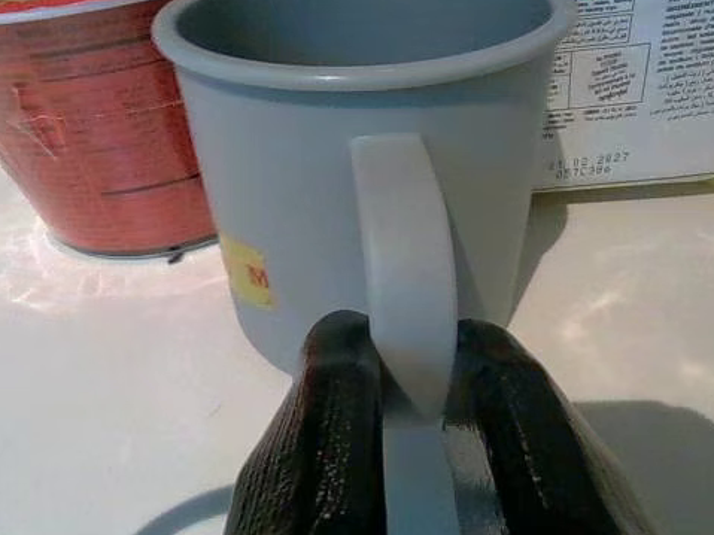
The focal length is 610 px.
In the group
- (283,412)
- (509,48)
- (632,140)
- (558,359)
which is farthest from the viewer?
(632,140)

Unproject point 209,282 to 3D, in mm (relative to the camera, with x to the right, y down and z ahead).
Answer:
(-47, 5, 192)

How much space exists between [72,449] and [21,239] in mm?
116

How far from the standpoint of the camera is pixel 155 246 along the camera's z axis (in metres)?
0.203

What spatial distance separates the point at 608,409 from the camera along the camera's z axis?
0.135m

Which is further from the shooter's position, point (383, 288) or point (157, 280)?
point (157, 280)

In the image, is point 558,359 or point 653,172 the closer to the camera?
point 558,359

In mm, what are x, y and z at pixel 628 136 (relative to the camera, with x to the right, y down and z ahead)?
(80, -39, 180)

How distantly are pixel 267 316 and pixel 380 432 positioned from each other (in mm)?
76

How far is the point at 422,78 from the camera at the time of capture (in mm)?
94

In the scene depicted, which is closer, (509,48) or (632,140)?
(509,48)

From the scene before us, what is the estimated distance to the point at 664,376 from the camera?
5.53 inches

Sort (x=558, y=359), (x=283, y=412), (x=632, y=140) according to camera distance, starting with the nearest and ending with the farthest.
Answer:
(x=283, y=412) → (x=558, y=359) → (x=632, y=140)

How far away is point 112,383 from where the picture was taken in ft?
0.526

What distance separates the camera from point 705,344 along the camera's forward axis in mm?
146

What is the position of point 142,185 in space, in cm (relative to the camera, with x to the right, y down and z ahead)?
(-6.6, -2.5, 18.9)

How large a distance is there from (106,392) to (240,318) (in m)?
0.040

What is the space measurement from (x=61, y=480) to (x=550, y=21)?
144 millimetres

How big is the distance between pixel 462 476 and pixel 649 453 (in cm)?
6.6

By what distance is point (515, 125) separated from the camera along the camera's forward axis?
11.1 centimetres

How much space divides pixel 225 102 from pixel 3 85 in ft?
0.307

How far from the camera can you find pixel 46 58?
6.23 inches

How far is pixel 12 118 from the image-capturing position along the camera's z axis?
174 mm
